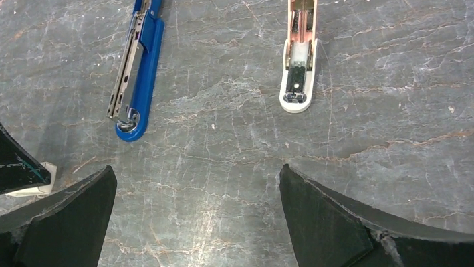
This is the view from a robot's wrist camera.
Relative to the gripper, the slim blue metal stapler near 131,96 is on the left.
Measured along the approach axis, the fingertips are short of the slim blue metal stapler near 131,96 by 146 mm.
